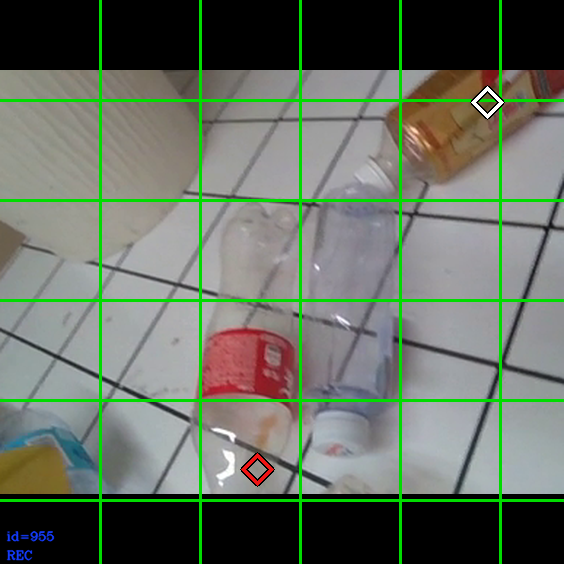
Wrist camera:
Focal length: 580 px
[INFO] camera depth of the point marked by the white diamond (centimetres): 38
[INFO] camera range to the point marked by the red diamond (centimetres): 34
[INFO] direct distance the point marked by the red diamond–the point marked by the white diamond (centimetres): 28
